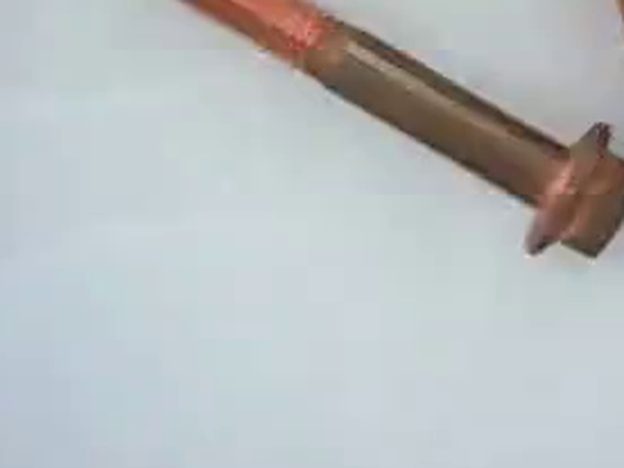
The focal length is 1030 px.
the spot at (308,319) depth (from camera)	24 cm.
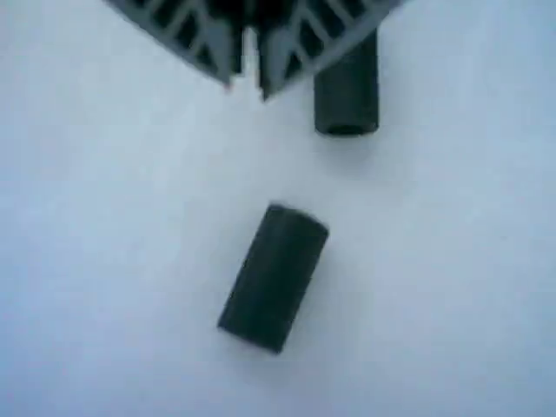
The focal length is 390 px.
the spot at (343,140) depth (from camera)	25 cm.
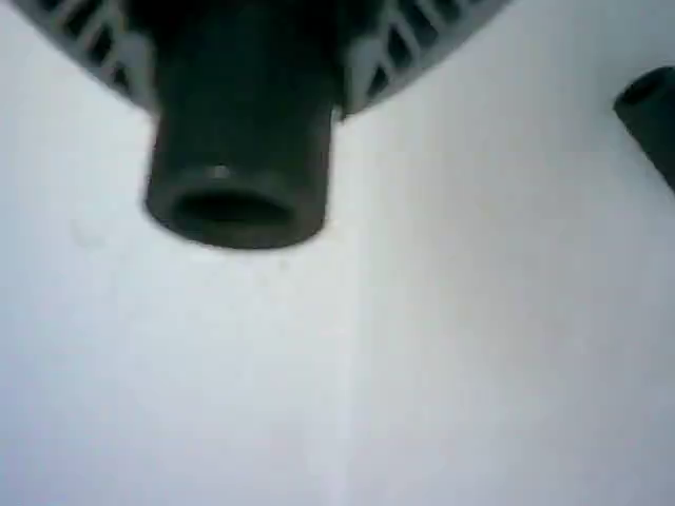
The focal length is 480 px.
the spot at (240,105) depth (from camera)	7 cm.
